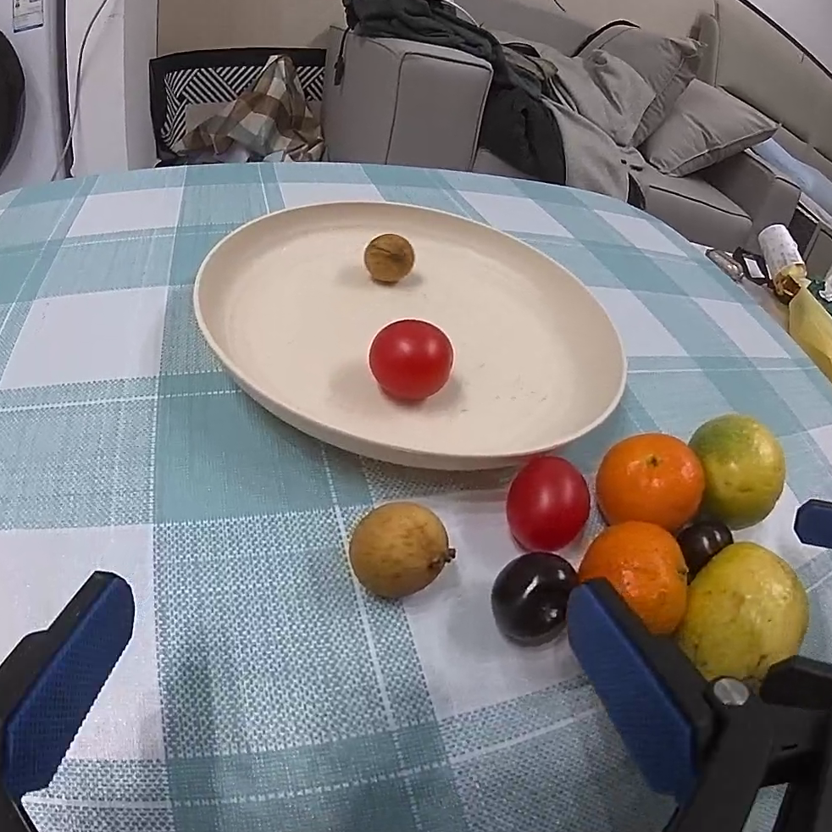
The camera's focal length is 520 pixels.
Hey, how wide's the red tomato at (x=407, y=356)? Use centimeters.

Around 3.2 cm across.

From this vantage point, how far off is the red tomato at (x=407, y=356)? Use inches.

I'd say 7.5 in.

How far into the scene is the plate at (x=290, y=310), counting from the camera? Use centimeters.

23.9 cm, roughly.

